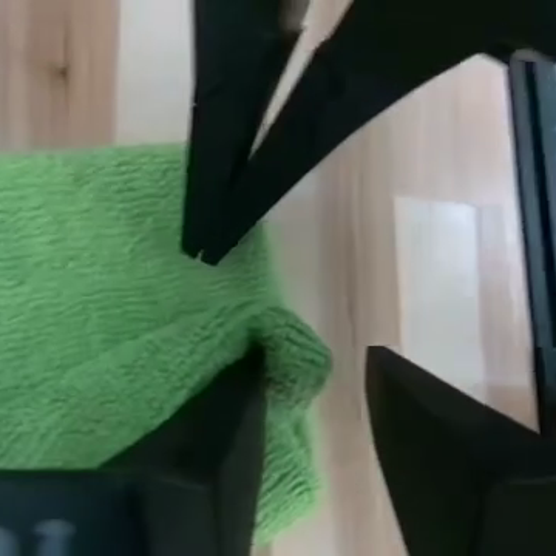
(1) from the fingertips, is the green towel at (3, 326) under 1 inch away
Solution: nope
